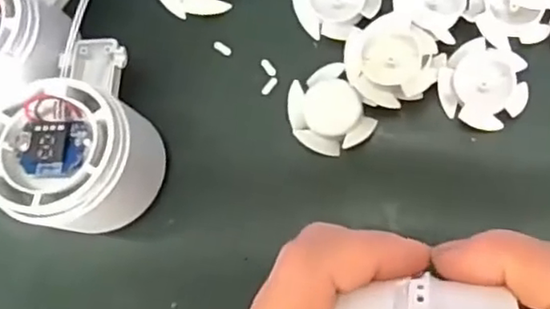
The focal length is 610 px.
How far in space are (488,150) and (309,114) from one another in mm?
85

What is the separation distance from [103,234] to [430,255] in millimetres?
166

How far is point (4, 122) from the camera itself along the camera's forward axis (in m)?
0.27

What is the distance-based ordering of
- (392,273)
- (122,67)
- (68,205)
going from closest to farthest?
(392,273), (68,205), (122,67)

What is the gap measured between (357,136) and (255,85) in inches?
2.30

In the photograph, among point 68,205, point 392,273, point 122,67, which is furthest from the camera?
point 122,67

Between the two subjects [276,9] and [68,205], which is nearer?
[68,205]

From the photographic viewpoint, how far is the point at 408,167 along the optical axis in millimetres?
285

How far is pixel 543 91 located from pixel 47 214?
217 mm

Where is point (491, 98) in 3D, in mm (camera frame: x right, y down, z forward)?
(101, -26, 273)

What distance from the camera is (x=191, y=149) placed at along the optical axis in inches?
12.06

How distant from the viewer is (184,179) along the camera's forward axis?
30.4cm

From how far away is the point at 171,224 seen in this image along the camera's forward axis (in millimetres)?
301

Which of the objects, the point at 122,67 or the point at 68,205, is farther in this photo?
the point at 122,67

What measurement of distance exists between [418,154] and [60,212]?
0.15m

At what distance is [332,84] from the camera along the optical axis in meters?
0.29

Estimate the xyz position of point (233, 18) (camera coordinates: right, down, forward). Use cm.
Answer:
(-2.0, -7.0, 31.7)

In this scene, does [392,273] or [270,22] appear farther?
[270,22]

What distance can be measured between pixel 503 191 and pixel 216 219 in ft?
0.44

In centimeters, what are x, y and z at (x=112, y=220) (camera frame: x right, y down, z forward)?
(-6.9, 2.8, 29.4)

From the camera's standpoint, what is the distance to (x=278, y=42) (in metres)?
0.31

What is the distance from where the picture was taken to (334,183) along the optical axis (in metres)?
0.29

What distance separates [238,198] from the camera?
0.30 metres
